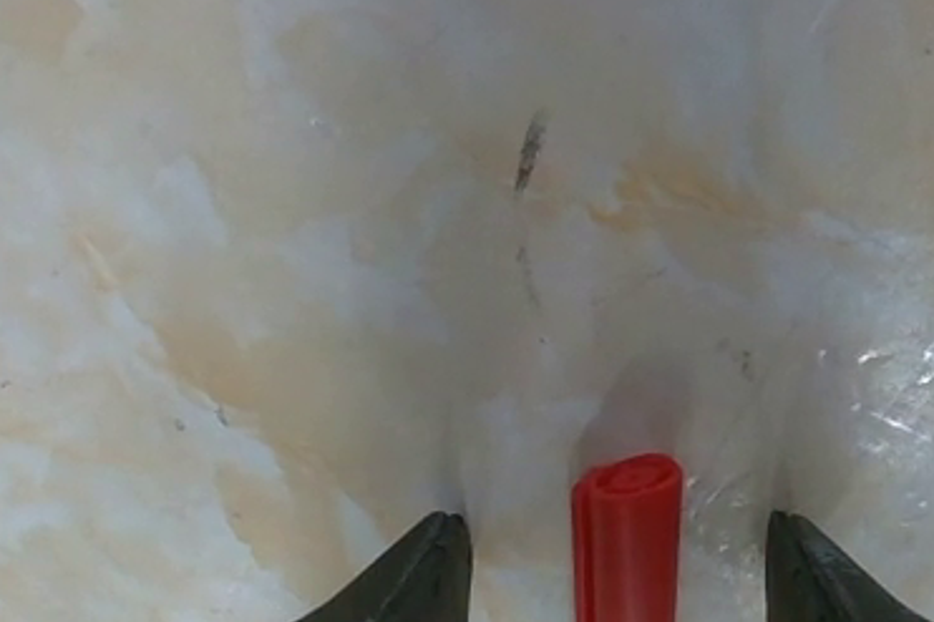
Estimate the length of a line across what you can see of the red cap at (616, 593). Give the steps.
Real span ≈ 1.4 cm
Endpoints: (575, 593), (675, 593)
Span in pixels = 675 - 575 = 100 px
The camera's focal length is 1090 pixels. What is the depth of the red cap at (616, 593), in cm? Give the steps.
Depth = focal length · real span / span in pixels = 1090 · 1.4 / 100 = 15.3 cm
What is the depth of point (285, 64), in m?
0.12
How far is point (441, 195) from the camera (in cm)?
13.1
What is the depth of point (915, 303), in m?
0.13
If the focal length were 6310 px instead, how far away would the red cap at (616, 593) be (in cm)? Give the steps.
Depth = focal length · real span / span in pixels = 6310 · 1.4 / 100 = 88.3 cm
